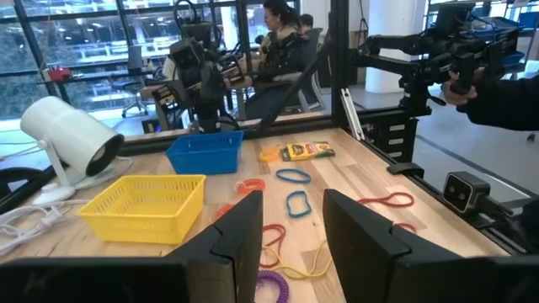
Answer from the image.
> What's the image-vertical offset of the yellow bin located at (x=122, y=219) from the gripper's line in the wrist camera? Reply in plain English.
Seen from the wrist camera, the yellow bin sits off the gripper axis vertically, at 14.7 cm down.
> For this image, determine the depth of the yellow bin. Reply in plain English.
The z-distance from the camera to the yellow bin is 35.7 cm.
> The yellow bin: left or right of the hand? Reply in plain English.
Measured against the claw, the yellow bin lies left.
